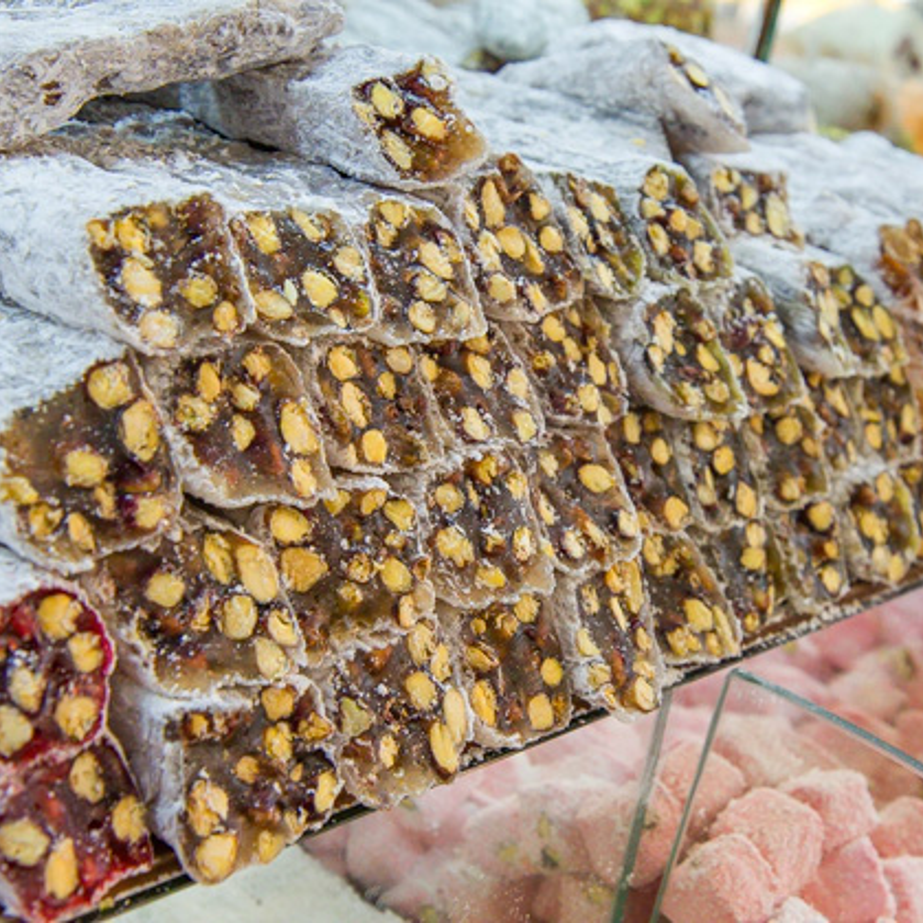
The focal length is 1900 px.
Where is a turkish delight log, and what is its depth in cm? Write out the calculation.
Location: (350, 115)
Opposite edges: (181, 89), (482, 137)
Apparent span = sqrt((482 - 181)^2 + (137 - 89)^2) = 305 px
Real span: about 8.2 cm
Depth = focal length * real span / apparent span = 1900 * 8.2 / 305 = 51.1 cm
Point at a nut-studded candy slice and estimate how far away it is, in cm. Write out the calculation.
Location: (231, 770)
Opposite edges: (135, 761), (341, 781)
Apparent span = sqrt((341 - 135)^2 + (781 - 761)^2) = 207 px
Real span: about 4.9 cm
Depth = focal length * real span / apparent span = 1900 * 4.9 / 207 = 45.0 cm
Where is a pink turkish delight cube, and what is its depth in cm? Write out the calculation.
Location: (776, 833)
Opposite edges: (737, 801), (818, 866)
Apparent span = sqrt((818 - 737)^2 + (866 - 801)^2) = 104 px
Real span: about 3.1 cm
Depth = focal length * real span / apparent span = 1900 * 3.1 / 104 = 56.6 cm
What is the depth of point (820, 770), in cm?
57.9
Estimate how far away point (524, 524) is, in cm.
51.5
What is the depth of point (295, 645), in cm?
45.5
